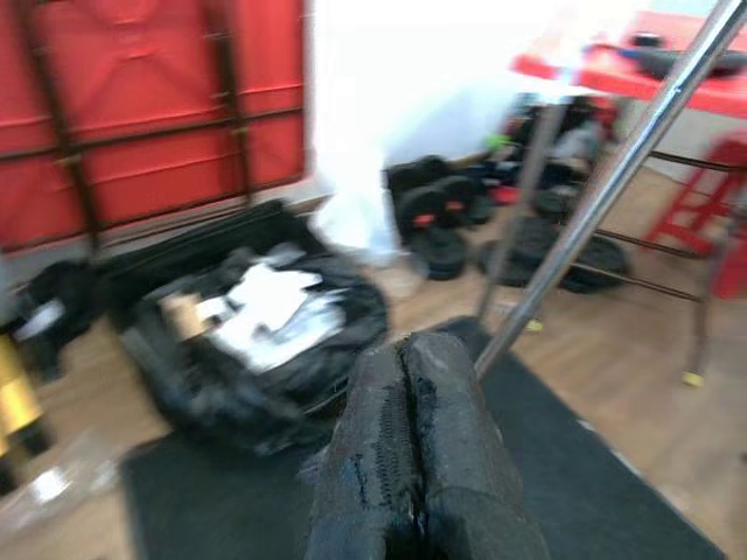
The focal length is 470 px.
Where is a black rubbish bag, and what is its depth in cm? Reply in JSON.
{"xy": [269, 411], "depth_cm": 82.9}
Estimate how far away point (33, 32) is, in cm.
83.8
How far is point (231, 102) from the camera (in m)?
1.12
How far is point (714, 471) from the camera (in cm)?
103.5
